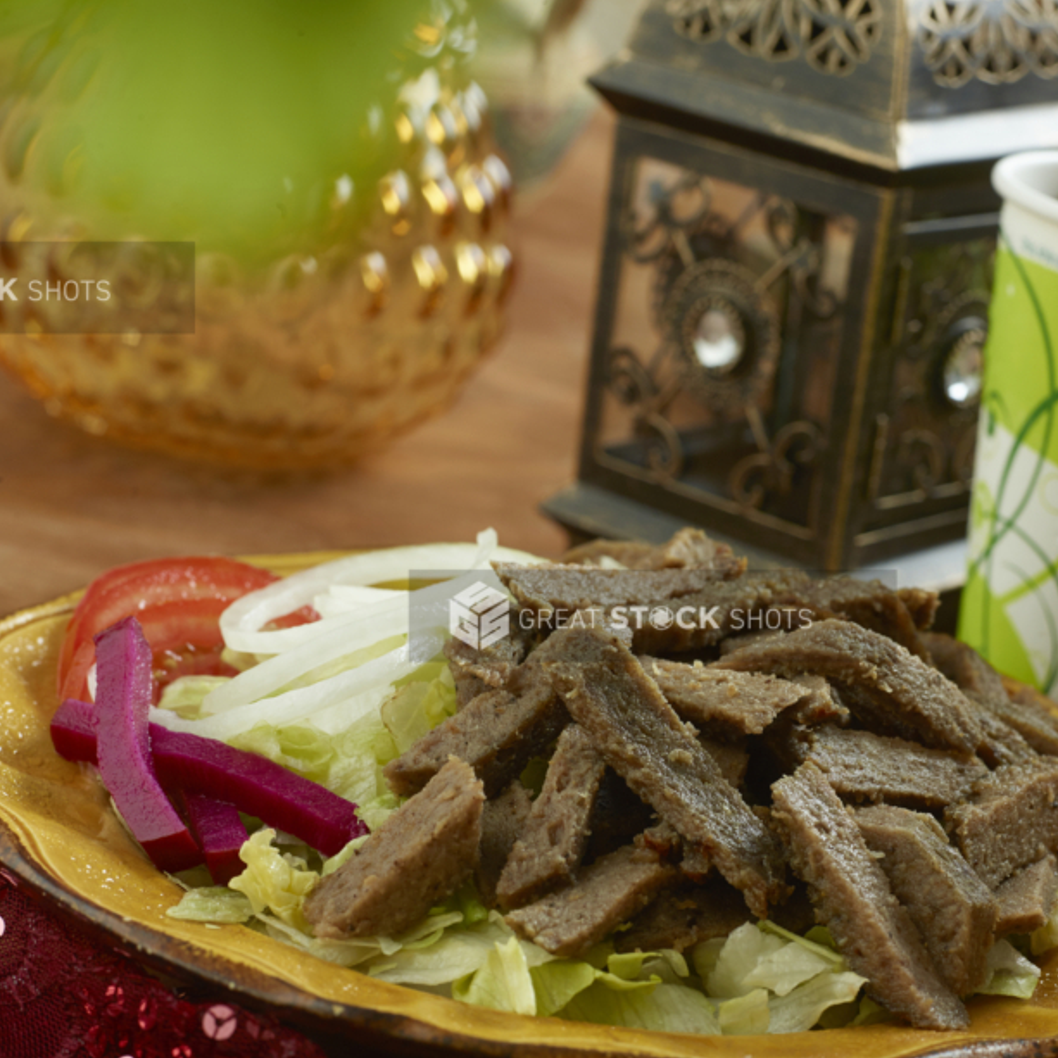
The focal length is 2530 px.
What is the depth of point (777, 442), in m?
0.70
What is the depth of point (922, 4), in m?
0.65
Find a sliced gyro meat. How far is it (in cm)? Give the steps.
Pixel: (881, 686)
Opposite edges: (737, 648), (1027, 748)
Size in the image = sqrt((1027 - 737)^2 + (748 - 648)^2) = 307 px
Actual size: about 7.0 cm
Depth = focal length * actual size / size in the image = 2530 * 7.0 / 307 = 57.7 cm
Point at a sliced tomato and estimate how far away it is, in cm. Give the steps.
Pixel: (161, 615)
Opposite edges: (62, 653), (273, 572)
Size in the image = sqrt((273 - 62)^2 + (653 - 572)^2) = 226 px
Actual size: about 5.5 cm
Depth = focal length * actual size / size in the image = 2530 * 5.5 / 226 = 61.6 cm
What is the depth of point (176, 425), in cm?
76.5
